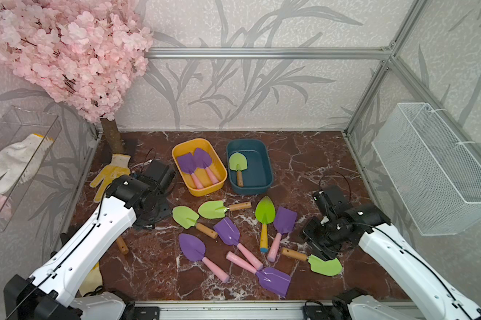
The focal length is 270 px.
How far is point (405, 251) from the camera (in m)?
0.480
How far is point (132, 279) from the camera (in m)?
0.828
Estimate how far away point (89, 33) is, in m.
0.660
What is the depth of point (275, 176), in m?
1.074
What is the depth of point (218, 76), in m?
1.064
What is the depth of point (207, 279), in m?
0.824
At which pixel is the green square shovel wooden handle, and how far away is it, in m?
(237, 162), 1.108 m
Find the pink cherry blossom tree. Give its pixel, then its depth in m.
(85, 46), 0.672 m
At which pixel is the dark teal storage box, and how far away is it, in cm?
(258, 179), 104.6 cm
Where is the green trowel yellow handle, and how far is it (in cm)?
(265, 211), 96.9 cm
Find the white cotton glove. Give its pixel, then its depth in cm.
(20, 162), 70.4 cm
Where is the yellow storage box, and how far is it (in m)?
(202, 171), 1.081 m
